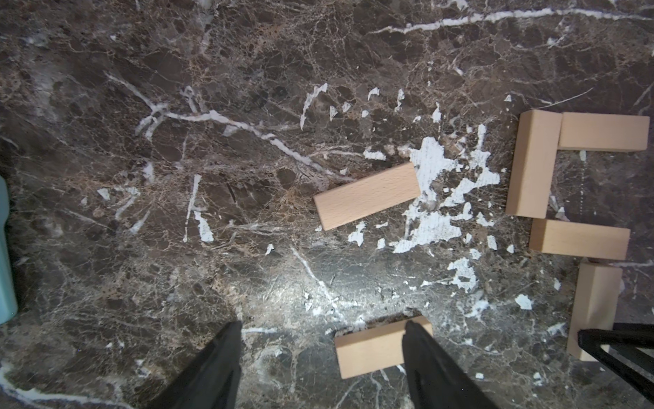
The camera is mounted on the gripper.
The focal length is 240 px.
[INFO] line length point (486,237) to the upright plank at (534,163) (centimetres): 7
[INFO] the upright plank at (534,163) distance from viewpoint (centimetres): 21
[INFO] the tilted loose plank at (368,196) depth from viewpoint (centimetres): 20
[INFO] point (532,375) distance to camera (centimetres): 25
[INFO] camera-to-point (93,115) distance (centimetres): 19
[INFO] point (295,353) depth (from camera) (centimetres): 22
